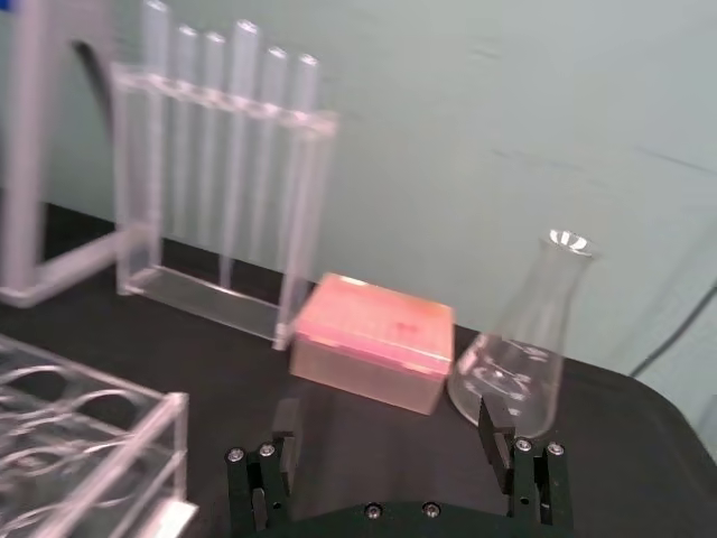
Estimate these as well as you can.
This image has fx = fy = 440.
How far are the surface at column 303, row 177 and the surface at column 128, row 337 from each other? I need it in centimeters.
Approximately 18 centimetres
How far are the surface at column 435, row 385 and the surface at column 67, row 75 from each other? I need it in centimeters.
Approximately 83 centimetres
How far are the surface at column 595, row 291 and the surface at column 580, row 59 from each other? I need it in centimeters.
Approximately 37 centimetres
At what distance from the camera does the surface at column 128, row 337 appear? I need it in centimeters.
Approximately 34 centimetres
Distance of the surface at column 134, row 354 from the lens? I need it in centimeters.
Approximately 33 centimetres
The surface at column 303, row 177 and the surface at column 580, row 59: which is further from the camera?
The surface at column 580, row 59
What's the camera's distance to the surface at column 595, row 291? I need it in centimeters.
Approximately 74 centimetres
